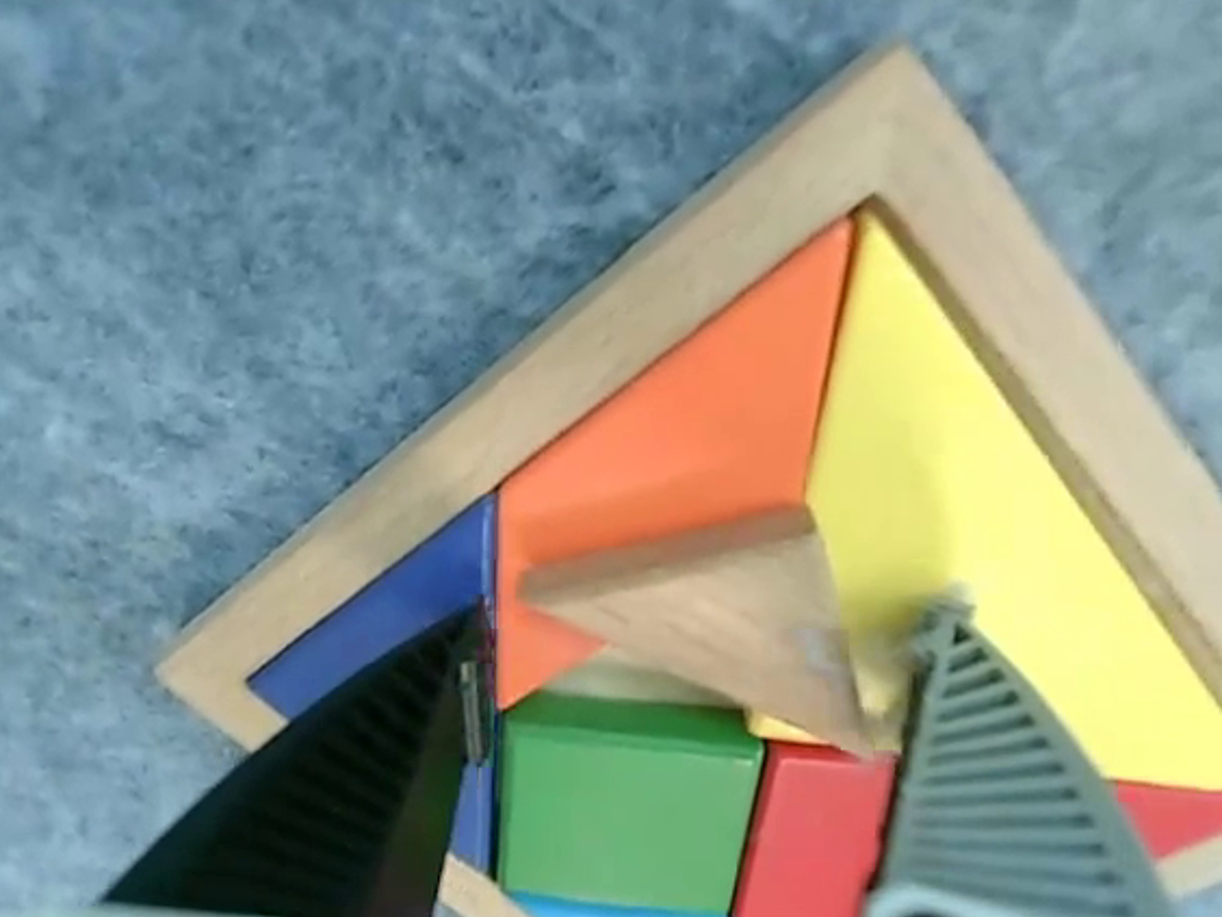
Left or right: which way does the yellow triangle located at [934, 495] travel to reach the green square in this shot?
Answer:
left
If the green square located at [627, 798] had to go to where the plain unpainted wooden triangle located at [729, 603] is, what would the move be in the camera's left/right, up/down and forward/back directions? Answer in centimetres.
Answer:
1.0 cm right, then 3.0 cm up, then 2.4 cm back
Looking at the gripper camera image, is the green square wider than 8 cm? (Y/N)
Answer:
N
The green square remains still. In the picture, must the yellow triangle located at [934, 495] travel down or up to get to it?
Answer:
down
